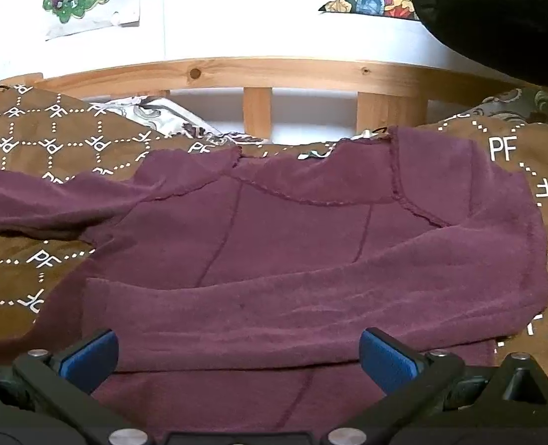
Operator: What is the depth value of point <51, 43>, in cm?
Robot: 66.7cm.
Operator: How far into the scene is point <356, 76>, counting from the camera, in cm?
Robot: 56.7cm.
Operator: So how far away from us is point <500, 310> in this picture, in cm?
Robot: 21.3cm.
